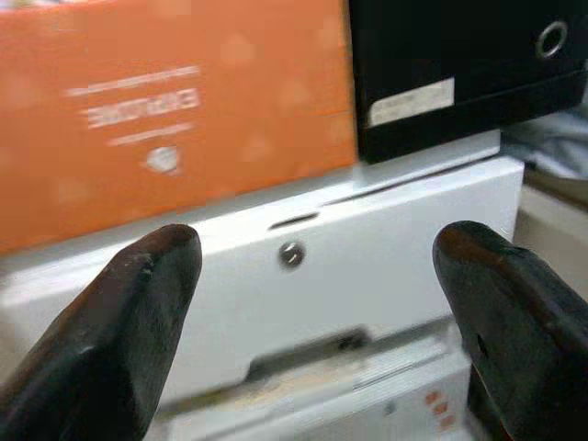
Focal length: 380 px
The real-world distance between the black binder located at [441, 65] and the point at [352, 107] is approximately 7.0 cm.
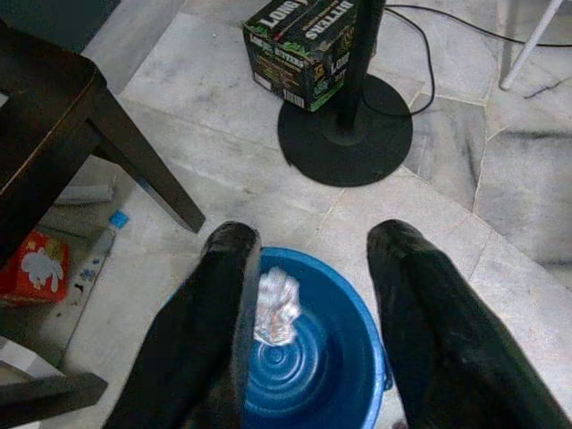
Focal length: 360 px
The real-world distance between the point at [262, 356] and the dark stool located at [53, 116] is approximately 49.3 cm.
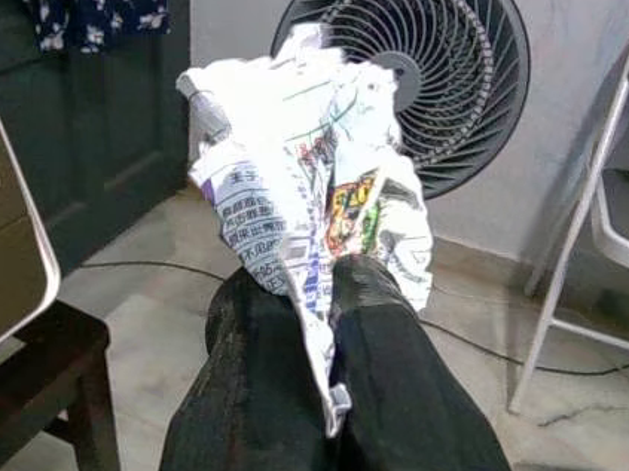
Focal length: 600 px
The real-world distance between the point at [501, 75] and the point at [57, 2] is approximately 77.8 cm.
